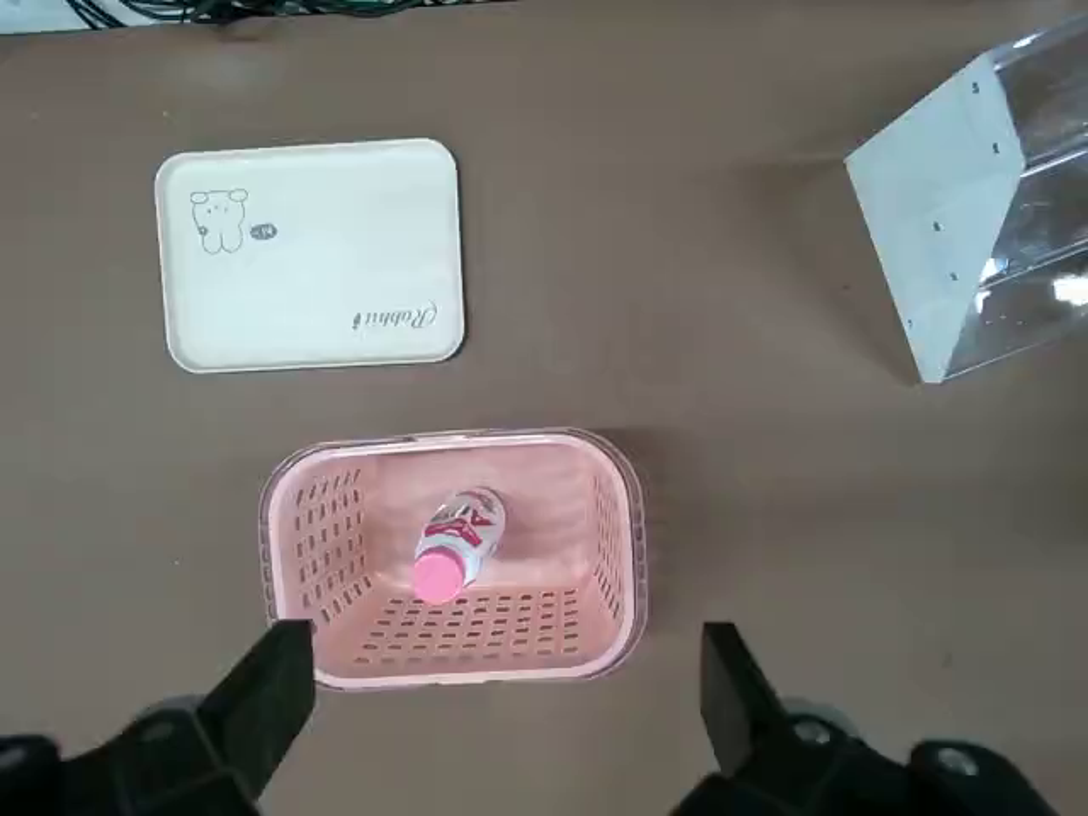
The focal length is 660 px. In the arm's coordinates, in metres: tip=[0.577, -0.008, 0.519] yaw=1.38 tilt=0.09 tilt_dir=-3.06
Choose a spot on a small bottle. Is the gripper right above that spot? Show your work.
Small bottle: at (463, 534)
Spot straight below the gripper: (559, 445)
Error right in the picture ≈ -0.073 m
Error up in the picture ≈ -0.057 m
Picture right, in the arm's axes = (cos(yaw), sin(yaw)) = (cos(1.38), sin(1.38)) = (0.190, 0.982)
Picture up, in the arm's axes = (-sin(yaw), cos(yaw)) = (-0.982, 0.190)
Move = error right · picture right + error up · picture up = -0.073 · (0.190, 0.982) + (-0.057) · (-0.982, 0.190) = (0.042, -0.083) m
New position = tip + move = (0.577, -0.008) + (0.042, -0.083) = (0.619, -0.091) m
Length of the move = √(0.042² + (-0.083)²) = 0.093 m
Lined up (within 0.02 m)? 0.093 ≥ 0.02, so no
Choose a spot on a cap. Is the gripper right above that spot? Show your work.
Cap: at (439, 570)
Spot straight below the gripper: (559, 445)
Error right in the picture ≈ -0.083 m
Error up in the picture ≈ -0.073 m
Picture right, in the arm's axes = (cos(yaw), sin(yaw)) = (cos(1.38), sin(1.38)) = (0.190, 0.982)
Picture up, in the arm's axes = (-sin(yaw), cos(yaw)) = (-0.982, 0.190)
Move = error right · picture right + error up · picture up = -0.083 · (0.190, 0.982) + (-0.073) · (-0.982, 0.190) = (0.056, -0.095) m
New position = tip + move = (0.577, -0.008) + (0.056, -0.095) = (0.633, -0.103) m
Length of the move = √(0.056² + (-0.095)²) = 0.110 m
Lined up (within 0.02 m)? 0.110 ≥ 0.02, so no
